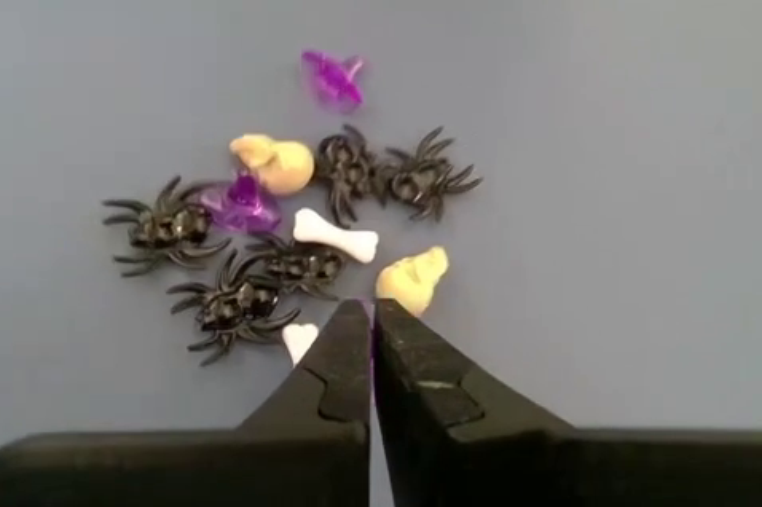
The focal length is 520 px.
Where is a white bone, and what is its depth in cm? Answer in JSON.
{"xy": [313, 230], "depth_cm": 14.5}
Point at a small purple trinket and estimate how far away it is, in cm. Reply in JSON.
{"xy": [330, 72], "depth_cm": 16.4}
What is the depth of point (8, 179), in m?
0.14
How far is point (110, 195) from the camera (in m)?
0.14
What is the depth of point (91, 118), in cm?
15.0
